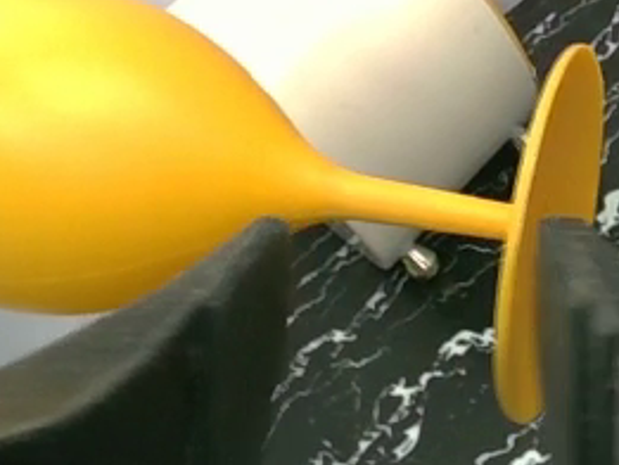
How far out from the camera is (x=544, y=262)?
142mm

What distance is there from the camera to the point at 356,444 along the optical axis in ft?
2.170

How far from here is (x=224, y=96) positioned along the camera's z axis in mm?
206

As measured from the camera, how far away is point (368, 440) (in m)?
0.656

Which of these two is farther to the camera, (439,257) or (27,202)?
(439,257)

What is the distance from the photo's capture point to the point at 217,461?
0.107 meters

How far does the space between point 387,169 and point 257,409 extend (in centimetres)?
47.9

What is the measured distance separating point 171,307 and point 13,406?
0.030 meters

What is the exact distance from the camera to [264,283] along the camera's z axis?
13.3cm

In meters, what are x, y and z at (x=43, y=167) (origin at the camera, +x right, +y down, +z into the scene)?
(-0.053, -0.014, 0.199)

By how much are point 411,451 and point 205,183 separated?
467mm

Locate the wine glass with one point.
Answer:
[13, 143]

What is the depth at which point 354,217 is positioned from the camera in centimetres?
20.2

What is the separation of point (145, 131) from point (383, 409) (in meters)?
0.495

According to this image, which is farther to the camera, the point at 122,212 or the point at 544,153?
the point at 122,212

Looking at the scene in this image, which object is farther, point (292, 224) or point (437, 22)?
point (437, 22)

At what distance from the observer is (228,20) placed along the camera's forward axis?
0.588 metres

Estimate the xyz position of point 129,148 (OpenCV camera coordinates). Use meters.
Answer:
(-0.036, -0.018, 0.199)
